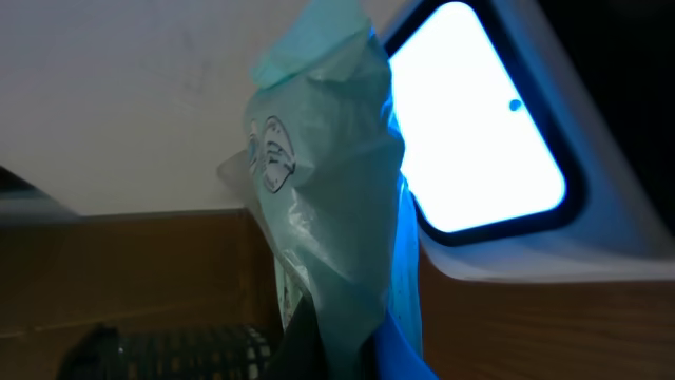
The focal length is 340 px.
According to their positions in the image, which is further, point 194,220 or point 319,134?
point 194,220

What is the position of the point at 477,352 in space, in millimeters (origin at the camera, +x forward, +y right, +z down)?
(206, 86, 99)

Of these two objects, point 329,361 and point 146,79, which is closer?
point 329,361

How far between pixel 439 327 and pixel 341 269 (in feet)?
0.64

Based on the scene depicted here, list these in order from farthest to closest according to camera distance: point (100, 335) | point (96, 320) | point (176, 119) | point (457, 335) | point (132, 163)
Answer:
point (96, 320), point (100, 335), point (132, 163), point (176, 119), point (457, 335)

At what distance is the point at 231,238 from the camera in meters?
0.83

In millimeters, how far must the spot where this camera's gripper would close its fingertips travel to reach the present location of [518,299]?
132

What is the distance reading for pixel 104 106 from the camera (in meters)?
0.28

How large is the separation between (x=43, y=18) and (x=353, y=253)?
223 mm

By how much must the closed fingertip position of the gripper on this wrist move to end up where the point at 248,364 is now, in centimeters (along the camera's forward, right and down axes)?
(37.5, -11.8, 20.8)

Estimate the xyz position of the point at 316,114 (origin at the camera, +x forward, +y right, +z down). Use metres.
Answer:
(0.074, -0.004, -0.016)

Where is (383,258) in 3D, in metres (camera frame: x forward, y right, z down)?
(0.073, 0.011, 0.015)

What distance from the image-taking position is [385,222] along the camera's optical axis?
7.4 centimetres

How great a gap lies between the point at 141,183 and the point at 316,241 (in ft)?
1.82

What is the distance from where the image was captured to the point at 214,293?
2.600 feet

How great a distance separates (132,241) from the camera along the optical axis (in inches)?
30.32

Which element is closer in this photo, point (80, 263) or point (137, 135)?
point (137, 135)

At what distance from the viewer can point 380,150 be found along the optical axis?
0.246 ft

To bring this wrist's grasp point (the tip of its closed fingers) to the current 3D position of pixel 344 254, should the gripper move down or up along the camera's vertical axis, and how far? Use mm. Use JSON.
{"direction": "up", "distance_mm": 21}

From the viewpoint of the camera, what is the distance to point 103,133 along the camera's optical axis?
1.117 ft

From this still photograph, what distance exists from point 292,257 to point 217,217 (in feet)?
2.66

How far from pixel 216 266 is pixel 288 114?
0.80 m

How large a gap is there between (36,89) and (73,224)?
621mm

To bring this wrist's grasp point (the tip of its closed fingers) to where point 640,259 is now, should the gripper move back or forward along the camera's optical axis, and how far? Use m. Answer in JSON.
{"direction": "forward", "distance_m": 0.033}

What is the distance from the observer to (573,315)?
155mm

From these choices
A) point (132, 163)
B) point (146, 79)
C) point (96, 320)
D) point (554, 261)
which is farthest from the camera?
point (96, 320)

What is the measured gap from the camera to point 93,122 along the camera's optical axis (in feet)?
1.03
